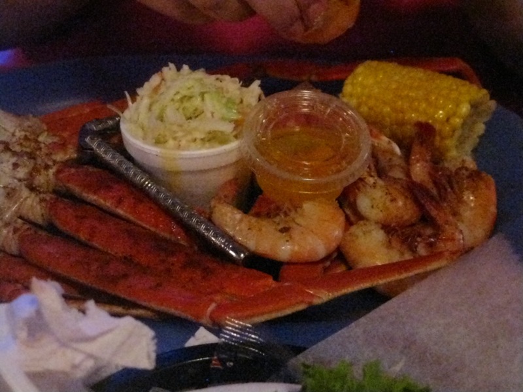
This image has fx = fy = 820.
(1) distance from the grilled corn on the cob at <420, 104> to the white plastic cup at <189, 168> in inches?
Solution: 5.2 inches
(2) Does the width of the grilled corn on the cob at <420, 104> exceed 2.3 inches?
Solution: No
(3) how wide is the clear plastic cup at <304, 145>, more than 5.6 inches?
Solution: No
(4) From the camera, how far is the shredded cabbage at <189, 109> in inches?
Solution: 17.0 inches
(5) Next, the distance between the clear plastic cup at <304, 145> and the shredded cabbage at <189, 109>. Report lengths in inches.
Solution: 2.5 inches
